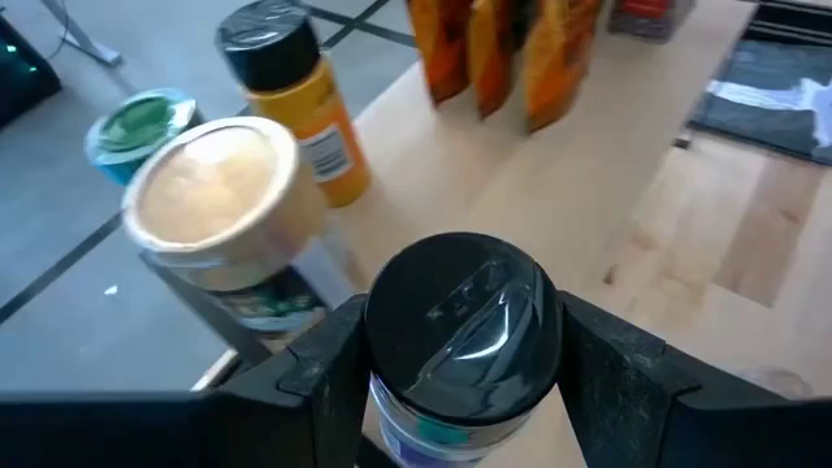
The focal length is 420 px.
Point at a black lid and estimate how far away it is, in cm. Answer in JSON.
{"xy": [267, 40], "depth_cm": 18.1}
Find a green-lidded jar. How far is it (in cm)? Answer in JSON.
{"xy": [157, 115], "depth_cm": 17.2}
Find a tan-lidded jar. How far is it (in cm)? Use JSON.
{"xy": [224, 206], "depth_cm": 13.3}
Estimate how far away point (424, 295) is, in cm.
9.2
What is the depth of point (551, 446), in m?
0.306
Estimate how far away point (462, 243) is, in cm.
9.9
